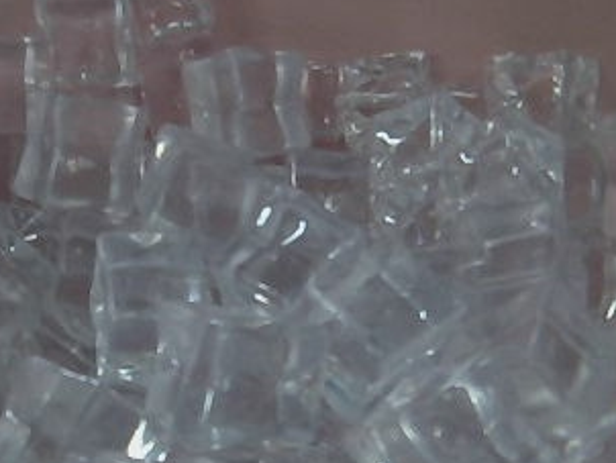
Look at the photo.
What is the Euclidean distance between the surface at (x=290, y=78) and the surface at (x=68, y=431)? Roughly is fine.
11 cm.
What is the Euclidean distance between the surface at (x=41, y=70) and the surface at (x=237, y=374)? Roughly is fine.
9 cm.
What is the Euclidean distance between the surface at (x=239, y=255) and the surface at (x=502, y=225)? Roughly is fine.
5 cm.
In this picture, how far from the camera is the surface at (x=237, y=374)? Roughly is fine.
16 cm.
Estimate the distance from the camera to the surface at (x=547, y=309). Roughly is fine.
17 cm.
